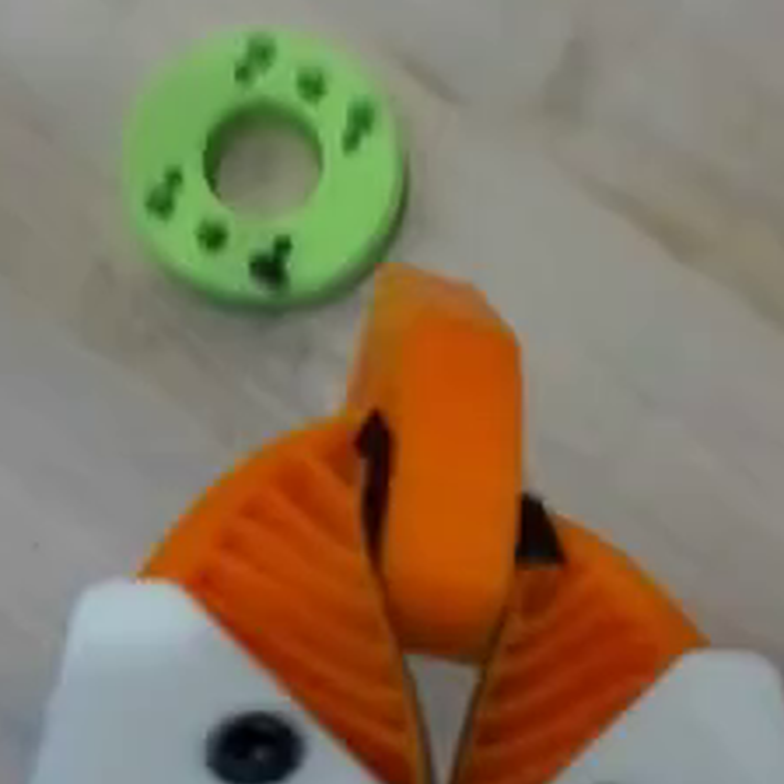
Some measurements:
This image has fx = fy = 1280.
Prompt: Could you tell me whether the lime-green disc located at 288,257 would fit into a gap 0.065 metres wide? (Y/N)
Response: N

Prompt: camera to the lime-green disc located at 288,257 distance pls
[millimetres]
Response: about 396 millimetres

